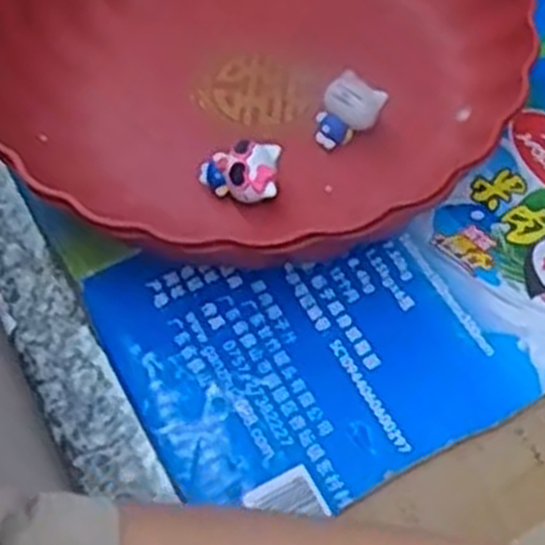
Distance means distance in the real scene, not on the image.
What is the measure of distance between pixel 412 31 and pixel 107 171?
162mm

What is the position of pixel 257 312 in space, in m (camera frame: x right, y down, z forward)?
(-0.006, 0.017, 0.414)

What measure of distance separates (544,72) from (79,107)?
225mm

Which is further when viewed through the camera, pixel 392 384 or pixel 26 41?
pixel 26 41

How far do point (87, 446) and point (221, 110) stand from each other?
16.7 cm

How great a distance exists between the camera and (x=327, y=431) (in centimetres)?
38.2

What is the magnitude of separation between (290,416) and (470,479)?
7.4 cm

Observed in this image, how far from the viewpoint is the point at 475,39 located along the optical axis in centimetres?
46.1

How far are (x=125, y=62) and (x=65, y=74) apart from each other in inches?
1.26

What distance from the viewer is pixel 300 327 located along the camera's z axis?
1.343ft

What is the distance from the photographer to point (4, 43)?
46.0 centimetres

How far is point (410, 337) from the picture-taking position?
1.322 feet

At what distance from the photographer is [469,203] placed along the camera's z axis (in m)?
0.436

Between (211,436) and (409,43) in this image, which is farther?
(409,43)

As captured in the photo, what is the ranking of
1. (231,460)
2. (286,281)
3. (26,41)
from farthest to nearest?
(26,41), (286,281), (231,460)

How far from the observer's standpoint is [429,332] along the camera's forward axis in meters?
0.403

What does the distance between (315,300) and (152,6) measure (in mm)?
195

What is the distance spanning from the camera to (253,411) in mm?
389

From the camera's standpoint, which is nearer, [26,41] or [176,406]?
[176,406]

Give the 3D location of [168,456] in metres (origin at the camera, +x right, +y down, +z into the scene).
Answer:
(-0.039, 0.070, 0.381)

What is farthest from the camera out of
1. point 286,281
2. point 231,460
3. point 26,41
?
point 26,41

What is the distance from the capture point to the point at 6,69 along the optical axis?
1.494 feet

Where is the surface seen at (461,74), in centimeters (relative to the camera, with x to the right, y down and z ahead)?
(8.9, -9.4, 45.6)
